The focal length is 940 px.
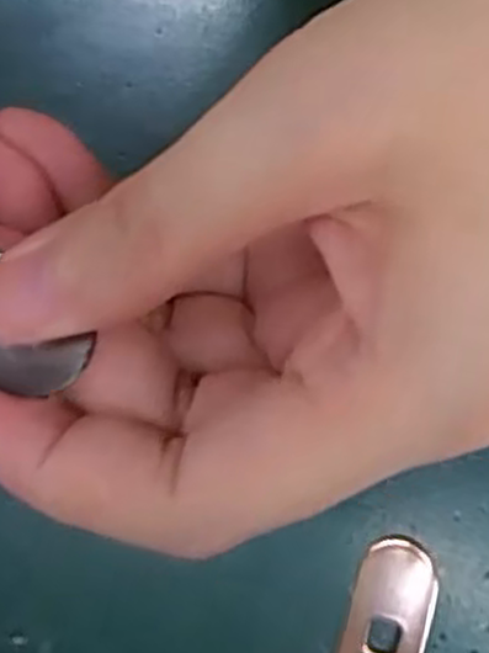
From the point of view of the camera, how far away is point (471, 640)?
235 millimetres

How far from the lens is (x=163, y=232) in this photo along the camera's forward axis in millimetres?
131

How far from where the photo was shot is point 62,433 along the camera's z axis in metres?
0.14

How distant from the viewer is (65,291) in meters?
0.14

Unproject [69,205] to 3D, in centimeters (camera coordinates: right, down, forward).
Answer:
(-2.9, -2.0, 15.6)

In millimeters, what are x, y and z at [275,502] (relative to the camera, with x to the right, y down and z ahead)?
(4, 22, 127)

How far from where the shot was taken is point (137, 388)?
14.7 cm

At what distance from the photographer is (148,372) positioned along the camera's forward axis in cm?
14.8

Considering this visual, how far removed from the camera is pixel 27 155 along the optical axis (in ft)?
0.50

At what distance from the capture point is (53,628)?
244mm

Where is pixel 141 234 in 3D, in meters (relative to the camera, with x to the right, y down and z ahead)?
(-0.014, -0.013, 0.132)

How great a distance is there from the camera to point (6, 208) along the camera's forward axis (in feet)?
0.50
